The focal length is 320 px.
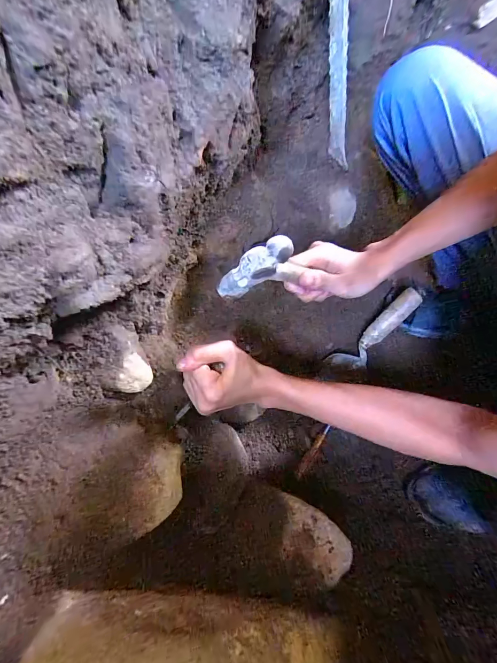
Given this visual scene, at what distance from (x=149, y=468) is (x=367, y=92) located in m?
0.768

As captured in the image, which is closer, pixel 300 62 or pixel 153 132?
pixel 153 132

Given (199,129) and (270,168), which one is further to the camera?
(270,168)

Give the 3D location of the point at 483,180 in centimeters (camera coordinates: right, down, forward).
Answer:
(26.9, -17.2, 36.2)

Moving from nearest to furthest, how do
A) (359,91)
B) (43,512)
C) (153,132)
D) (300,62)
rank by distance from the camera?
1. (153,132)
2. (43,512)
3. (300,62)
4. (359,91)

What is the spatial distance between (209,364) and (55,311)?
0.159 metres

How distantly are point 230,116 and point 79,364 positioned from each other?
0.349 metres

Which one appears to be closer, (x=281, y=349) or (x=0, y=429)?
(x=0, y=429)

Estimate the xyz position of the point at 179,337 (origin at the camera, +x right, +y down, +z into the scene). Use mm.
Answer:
(-115, 10, 529)

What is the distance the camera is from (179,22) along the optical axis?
29.1cm

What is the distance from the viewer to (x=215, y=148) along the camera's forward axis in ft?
1.264

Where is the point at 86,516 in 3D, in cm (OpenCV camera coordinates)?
(-16.8, 19.2, 32.9)

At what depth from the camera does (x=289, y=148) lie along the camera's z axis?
1.916 feet

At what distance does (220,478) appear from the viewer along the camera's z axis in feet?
1.615

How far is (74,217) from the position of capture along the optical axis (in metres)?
0.287

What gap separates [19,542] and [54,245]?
293 mm

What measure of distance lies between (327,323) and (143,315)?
34.0 cm

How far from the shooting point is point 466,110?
430mm

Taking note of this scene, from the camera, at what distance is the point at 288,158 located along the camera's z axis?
1.903ft

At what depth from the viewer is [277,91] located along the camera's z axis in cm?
50.9

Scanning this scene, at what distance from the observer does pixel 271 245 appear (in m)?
0.262

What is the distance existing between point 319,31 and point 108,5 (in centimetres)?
44.3

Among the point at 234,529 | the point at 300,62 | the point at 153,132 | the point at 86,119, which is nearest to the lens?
the point at 86,119
